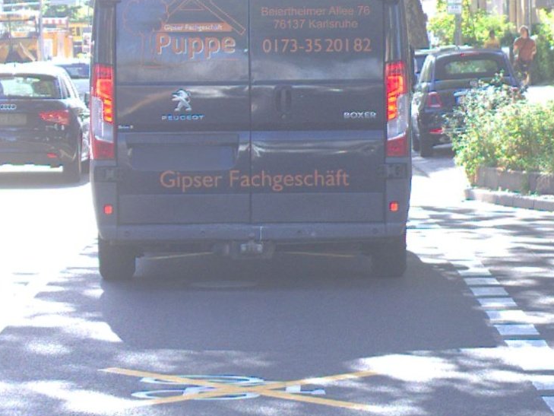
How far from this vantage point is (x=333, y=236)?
51.7 ft

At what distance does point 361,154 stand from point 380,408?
4.69 m

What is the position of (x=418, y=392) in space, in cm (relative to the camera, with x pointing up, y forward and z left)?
(-82, 1177, -64)

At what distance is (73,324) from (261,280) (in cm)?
279

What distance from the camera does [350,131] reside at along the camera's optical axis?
1584 centimetres

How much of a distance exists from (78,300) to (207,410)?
16.0ft

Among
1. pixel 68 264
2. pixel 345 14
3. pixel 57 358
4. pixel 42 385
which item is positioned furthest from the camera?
pixel 68 264

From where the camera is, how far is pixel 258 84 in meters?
15.9

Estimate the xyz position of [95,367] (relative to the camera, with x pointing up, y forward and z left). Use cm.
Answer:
(-76, 1256, 87)

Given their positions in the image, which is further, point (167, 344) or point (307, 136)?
point (307, 136)

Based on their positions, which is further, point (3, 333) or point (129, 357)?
point (3, 333)

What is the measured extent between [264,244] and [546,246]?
4522 mm

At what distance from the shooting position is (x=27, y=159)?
31054 millimetres

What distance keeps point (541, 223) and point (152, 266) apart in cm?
663

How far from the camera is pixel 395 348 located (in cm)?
1335

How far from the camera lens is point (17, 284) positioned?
17005 millimetres

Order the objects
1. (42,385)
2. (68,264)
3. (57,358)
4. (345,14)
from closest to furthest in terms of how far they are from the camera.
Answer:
(42,385)
(57,358)
(345,14)
(68,264)

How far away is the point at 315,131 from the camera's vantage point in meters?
15.8

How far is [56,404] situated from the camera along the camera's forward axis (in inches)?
449

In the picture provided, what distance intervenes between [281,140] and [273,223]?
522 mm

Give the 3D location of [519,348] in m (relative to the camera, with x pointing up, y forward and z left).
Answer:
(-0.71, 13.31, -1.24)

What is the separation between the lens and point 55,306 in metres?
15.4

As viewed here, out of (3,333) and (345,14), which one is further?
(345,14)
